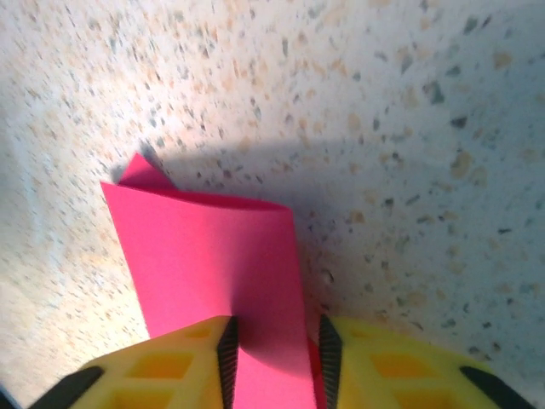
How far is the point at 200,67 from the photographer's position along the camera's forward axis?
9.4 cm

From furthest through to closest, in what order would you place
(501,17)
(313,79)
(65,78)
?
(65,78)
(313,79)
(501,17)

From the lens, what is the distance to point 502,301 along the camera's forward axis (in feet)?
0.234

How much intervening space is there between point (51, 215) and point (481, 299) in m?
0.189

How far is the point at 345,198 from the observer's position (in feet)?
0.274

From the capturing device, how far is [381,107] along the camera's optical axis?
0.238 ft

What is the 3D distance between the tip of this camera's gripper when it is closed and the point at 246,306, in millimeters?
11

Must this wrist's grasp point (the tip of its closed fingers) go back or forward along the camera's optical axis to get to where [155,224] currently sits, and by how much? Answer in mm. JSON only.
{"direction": "forward", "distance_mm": 20}

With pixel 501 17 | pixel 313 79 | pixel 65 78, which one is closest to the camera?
pixel 501 17

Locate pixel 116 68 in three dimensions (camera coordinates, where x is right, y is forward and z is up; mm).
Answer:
(-54, 113, 47)

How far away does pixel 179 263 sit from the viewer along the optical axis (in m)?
0.112

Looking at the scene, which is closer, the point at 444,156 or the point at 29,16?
the point at 444,156

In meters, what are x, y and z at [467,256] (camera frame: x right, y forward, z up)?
(0.042, 0.072, -0.011)

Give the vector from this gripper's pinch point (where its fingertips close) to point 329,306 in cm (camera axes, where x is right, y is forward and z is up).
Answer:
(1.5, 0.3, 0.6)

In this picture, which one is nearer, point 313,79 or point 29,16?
point 313,79

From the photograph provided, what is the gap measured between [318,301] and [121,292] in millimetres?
105

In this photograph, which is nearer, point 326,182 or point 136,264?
point 326,182

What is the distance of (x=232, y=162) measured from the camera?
9.9 cm

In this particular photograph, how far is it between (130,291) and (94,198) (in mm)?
45

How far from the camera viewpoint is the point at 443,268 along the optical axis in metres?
0.076

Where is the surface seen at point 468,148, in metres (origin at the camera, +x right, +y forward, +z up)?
(0.039, 0.066, 0.012)

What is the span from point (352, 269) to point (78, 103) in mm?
120

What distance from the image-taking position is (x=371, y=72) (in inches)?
2.81

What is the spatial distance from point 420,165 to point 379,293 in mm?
35

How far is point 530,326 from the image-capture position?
2.76 inches

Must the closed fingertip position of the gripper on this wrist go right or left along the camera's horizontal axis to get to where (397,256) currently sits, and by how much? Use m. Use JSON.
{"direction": "right", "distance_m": 0.029}
